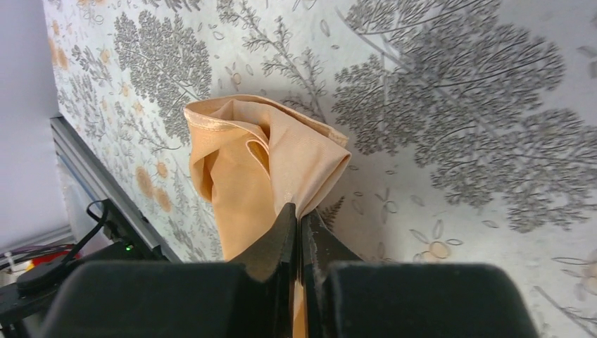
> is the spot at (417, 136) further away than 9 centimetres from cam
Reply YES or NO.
YES
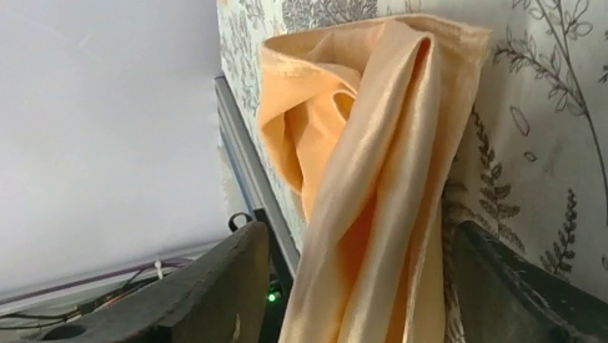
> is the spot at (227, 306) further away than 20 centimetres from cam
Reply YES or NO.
NO
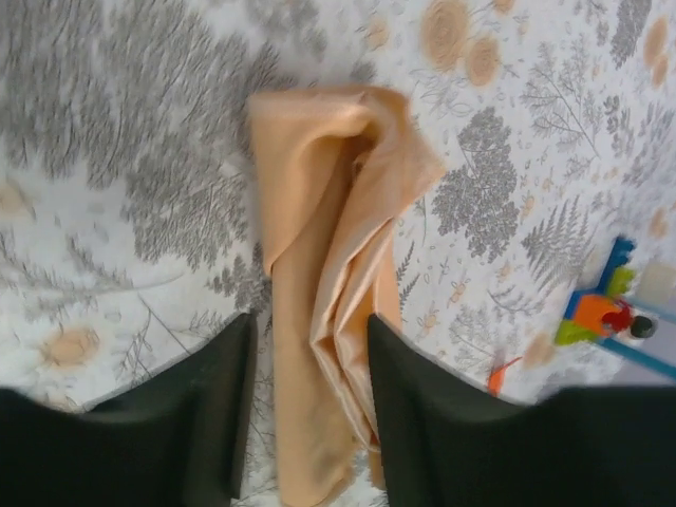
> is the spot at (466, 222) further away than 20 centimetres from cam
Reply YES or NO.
YES
